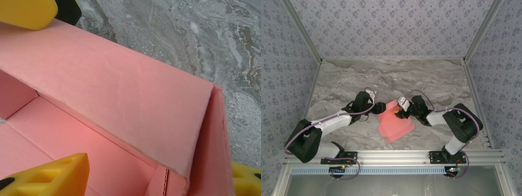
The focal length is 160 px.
Operator: Need the farther of the paper box near (122, 102) and the spot at pixel (77, 122) from the camera.
Robot: spot at pixel (77, 122)
Operator: Tell me if the spot at pixel (198, 74) is nearer to the camera than 40 centimeters.
Robot: Yes.
Operator: What depth does the camera see the spot at pixel (162, 6) at, in cm?
Robot: 30.3
Operator: Give me the range from the camera to the spot at pixel (5, 147). In cm, please.
Robot: 13.6
Operator: From the camera, how far is the spot at pixel (135, 74), in cm?
Robot: 6.7
